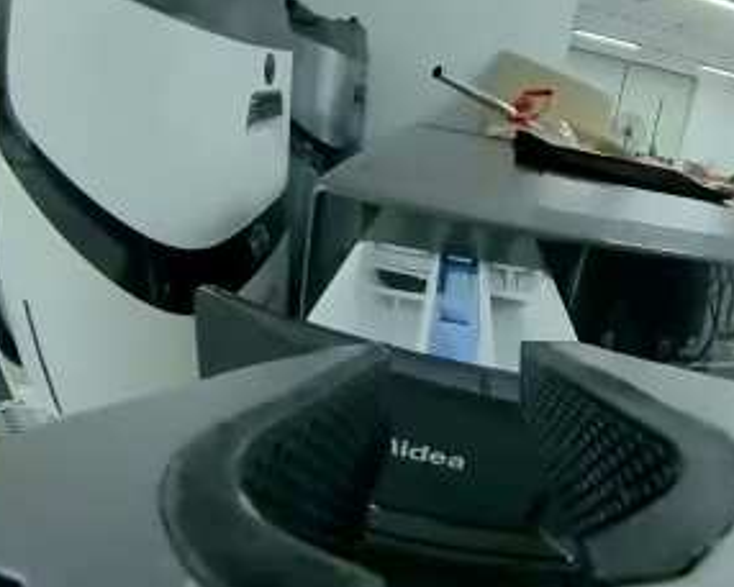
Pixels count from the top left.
Need depth of the point at (x=599, y=244) from the camera.
=> 0.241m
Which one's further back, the point at (x=360, y=203) or the point at (x=347, y=139)?
=> the point at (x=347, y=139)
Find the depth of the point at (x=483, y=55).
=> 1.332m
In three-dimensional space, how far apart are the point at (x=360, y=180) and the point at (x=347, y=139)?
=> 0.988m
How far back from the lens is the point at (x=360, y=180)?
=> 0.303m
What distance separates the point at (x=565, y=219) from the camera?
=> 0.273m
